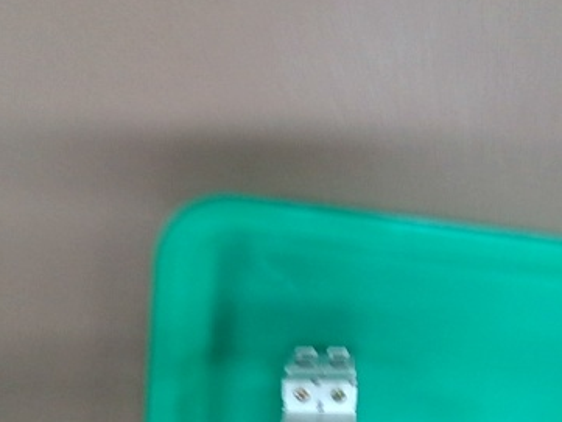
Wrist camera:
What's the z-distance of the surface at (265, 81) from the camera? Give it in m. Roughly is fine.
0.31
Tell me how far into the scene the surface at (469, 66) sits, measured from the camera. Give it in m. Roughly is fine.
0.30
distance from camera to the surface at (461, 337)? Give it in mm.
319
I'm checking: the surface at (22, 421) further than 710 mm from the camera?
nope
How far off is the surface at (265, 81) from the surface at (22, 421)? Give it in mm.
241
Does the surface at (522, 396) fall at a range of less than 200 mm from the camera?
nope
